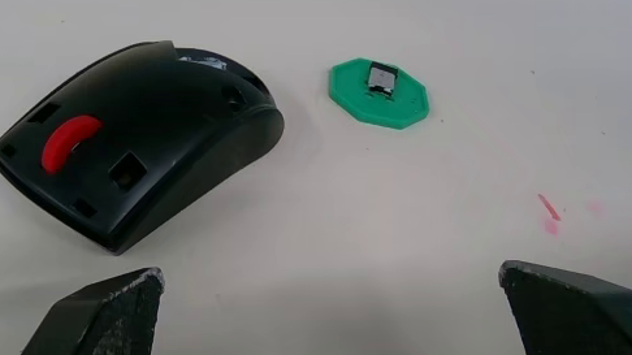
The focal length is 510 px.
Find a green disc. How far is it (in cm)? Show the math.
Pixel: (402, 108)
Edges: (329, 79), (428, 110)
Size in pixels = √((428 - 329)² + (110 - 79)²) = 104 px
Physical size ≈ 4.6 cm
Depth = focal length · physical size / size in pixels = 510 · 4.6 / 104 = 22.6 cm
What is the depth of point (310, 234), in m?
0.17
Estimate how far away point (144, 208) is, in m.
0.15
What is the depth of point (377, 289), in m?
0.16
